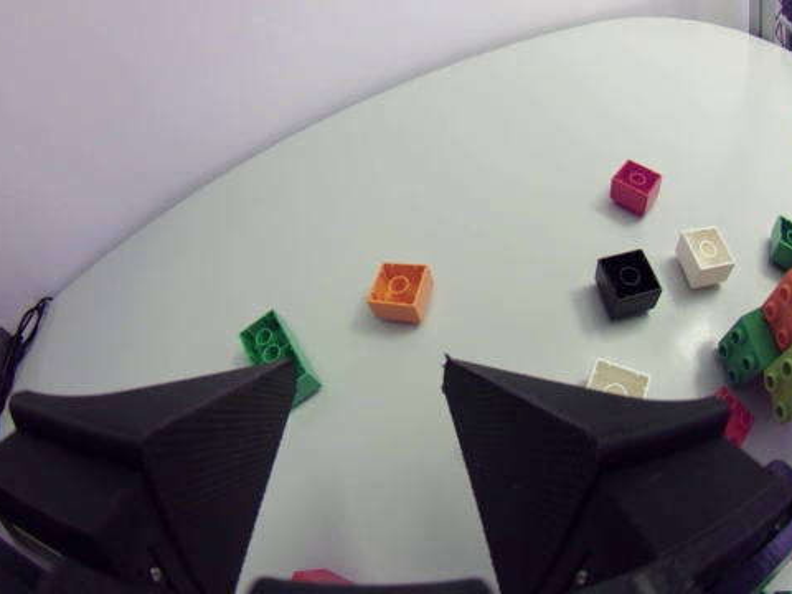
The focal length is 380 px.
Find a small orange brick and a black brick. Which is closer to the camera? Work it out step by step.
Small orange brick: at (398, 291), depth: about 23.8 cm
Black brick: at (627, 282), depth: about 17.2 cm
Depths: 17.2 < 23.8
Answer: black brick
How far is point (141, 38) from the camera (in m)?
0.342
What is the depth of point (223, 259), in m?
0.355
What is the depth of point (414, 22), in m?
0.444
